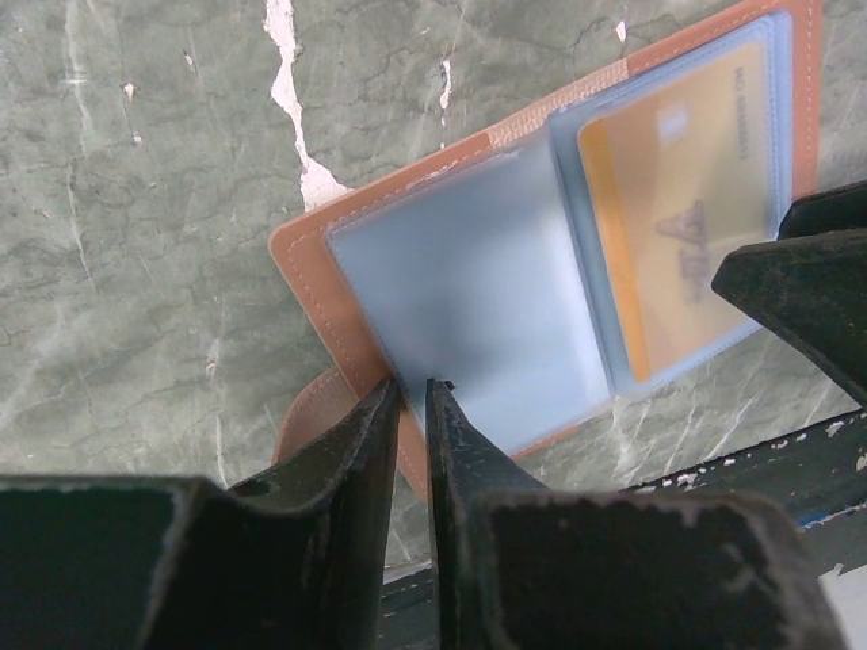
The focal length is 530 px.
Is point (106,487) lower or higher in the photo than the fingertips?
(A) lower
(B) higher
(A)
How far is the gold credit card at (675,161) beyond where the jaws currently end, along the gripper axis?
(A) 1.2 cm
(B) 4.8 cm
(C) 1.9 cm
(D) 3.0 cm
(B)
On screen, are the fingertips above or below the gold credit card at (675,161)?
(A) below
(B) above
(A)
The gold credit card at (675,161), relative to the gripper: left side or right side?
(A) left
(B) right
(B)
